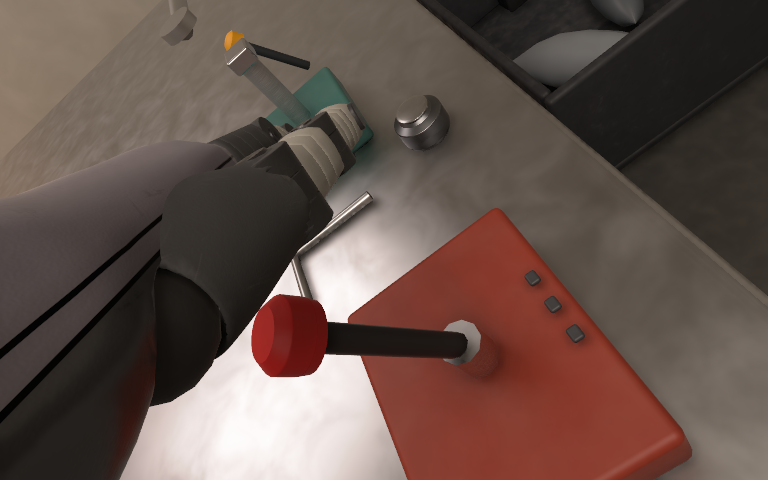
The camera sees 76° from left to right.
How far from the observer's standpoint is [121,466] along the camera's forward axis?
0.061 meters

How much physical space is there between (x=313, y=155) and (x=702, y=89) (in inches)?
55.49

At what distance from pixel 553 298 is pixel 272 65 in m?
0.676

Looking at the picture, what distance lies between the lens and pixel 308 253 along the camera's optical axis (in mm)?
545

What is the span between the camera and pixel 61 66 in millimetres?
3291

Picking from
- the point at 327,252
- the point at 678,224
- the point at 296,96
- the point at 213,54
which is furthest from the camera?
the point at 213,54

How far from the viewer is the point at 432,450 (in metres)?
0.303

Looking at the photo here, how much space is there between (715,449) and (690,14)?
108.1 cm

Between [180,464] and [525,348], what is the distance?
388 mm

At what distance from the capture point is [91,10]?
3.142 meters

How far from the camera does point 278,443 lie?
0.444 meters

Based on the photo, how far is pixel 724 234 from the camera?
1119 mm

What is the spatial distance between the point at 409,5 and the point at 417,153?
0.274 m

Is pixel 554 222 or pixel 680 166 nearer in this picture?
pixel 554 222

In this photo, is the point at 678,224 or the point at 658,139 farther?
the point at 658,139

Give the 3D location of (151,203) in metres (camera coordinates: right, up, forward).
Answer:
(-0.038, 0.006, 0.080)

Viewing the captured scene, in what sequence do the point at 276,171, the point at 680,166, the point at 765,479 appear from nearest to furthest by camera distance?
the point at 276,171 → the point at 765,479 → the point at 680,166

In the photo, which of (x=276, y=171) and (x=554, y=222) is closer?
(x=276, y=171)

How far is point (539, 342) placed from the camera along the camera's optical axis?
0.981 feet

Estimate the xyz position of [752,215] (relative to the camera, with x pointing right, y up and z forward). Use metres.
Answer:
(0.832, 0.055, 1.107)

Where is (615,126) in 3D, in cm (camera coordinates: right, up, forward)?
(56.7, 27.8, 120.0)

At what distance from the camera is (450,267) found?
1.182 feet

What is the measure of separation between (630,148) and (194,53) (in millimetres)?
1083
